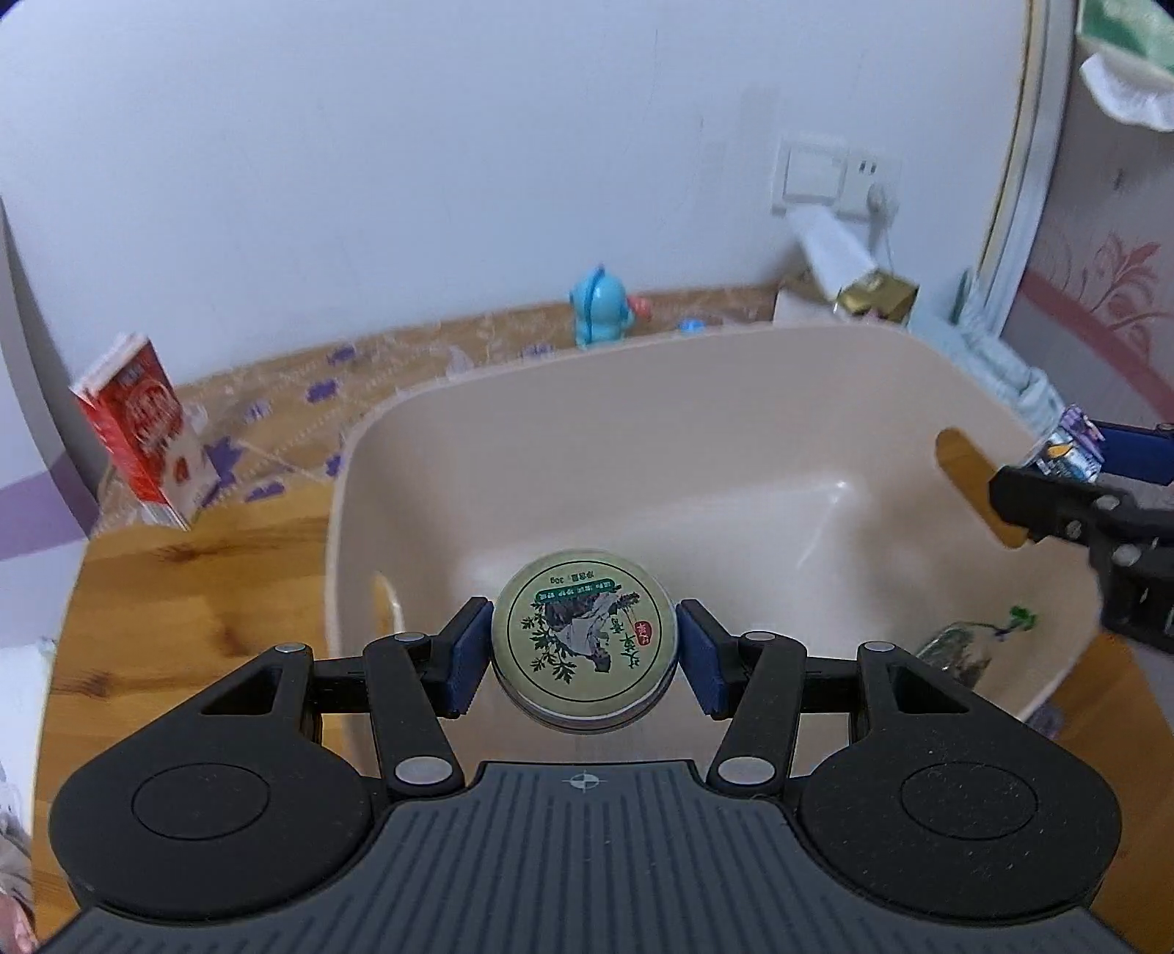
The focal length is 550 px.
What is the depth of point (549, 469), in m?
0.264
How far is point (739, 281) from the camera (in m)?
0.546
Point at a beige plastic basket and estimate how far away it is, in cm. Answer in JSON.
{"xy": [764, 468], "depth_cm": 31.1}
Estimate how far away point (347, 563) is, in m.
0.160
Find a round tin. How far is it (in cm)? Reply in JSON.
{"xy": [585, 630], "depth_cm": 13.0}
